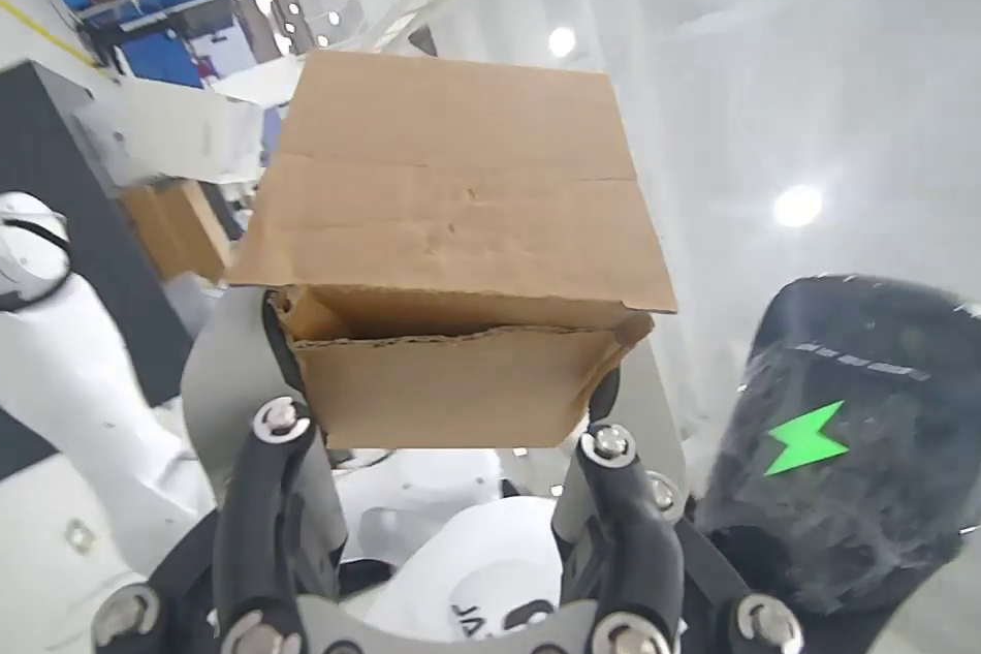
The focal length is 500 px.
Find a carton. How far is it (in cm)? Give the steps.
Location: (454, 224)
Edge pixels: (235, 251), (661, 251)
Span in pixels = 661 - 235 = 426 px
Real span ≈ 8.4 cm
Depth = focal length · real span / span in pixels = 500 · 8.4 / 426 = 9.9 cm
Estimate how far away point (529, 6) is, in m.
7.662
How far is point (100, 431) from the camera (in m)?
0.443
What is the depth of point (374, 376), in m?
0.110
